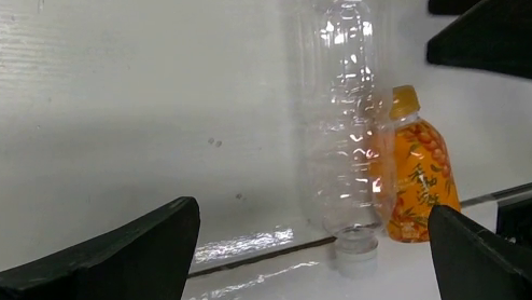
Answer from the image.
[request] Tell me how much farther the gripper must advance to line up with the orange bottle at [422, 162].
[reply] About 4.7 inches, forward only.
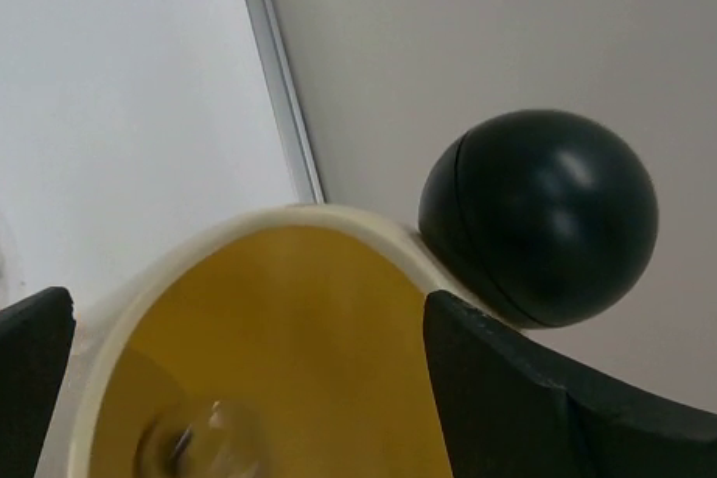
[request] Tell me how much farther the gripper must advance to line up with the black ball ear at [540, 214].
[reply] About 1.5 inches, forward only.
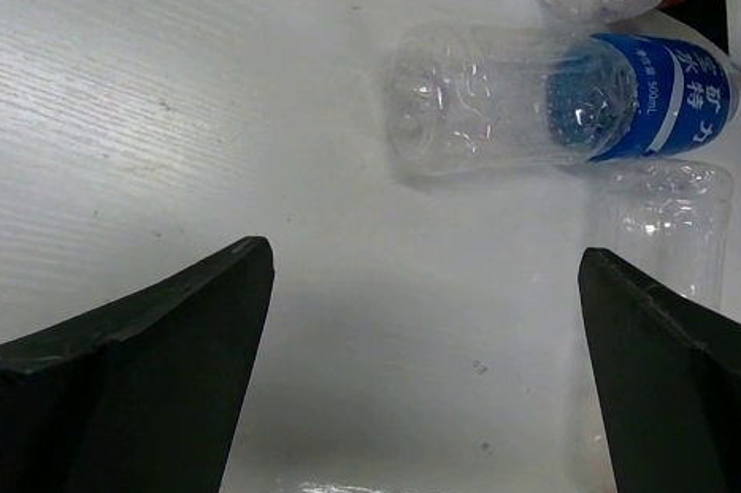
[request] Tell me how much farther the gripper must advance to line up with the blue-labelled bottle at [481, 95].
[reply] About 5.8 inches, forward only.
